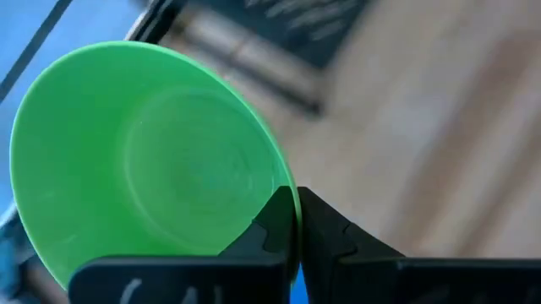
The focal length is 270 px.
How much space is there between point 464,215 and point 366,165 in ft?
0.338

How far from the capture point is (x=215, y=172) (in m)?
0.135

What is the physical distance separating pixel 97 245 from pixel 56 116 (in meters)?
0.062

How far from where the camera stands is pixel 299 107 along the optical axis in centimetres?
30.6

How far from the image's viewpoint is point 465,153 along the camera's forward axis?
0.890 feet

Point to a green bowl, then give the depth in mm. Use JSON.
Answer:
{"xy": [144, 160], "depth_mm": 139}

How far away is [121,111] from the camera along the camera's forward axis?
0.418 ft

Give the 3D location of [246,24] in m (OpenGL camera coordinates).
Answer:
(-0.032, 0.159, -0.332)

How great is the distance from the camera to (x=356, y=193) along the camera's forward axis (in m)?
0.284

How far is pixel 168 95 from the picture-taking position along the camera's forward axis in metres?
0.126

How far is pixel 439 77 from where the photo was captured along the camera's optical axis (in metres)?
0.285

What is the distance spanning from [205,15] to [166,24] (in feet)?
0.169

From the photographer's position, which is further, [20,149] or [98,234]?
[98,234]

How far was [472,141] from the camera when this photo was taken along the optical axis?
271 mm

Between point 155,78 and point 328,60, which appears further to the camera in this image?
point 328,60

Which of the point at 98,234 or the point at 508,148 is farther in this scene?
the point at 508,148

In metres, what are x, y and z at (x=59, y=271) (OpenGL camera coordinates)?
(-0.093, -0.051, -0.119)

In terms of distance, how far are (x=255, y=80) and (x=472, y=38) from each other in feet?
0.770
